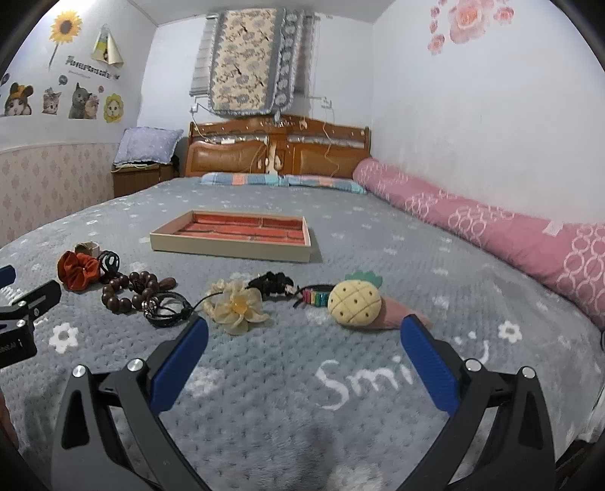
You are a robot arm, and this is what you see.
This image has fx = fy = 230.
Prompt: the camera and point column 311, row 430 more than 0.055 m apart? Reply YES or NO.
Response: YES

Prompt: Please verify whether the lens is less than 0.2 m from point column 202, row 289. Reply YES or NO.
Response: NO

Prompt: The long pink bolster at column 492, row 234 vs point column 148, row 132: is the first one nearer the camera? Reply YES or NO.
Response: YES

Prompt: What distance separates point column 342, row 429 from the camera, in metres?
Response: 0.133 m

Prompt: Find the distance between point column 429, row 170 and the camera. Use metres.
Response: 1.231 m

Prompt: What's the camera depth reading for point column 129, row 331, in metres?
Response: 0.191 m

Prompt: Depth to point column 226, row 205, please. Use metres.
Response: 0.892 m

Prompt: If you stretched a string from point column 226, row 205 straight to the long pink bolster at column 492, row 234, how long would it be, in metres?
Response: 0.969 m

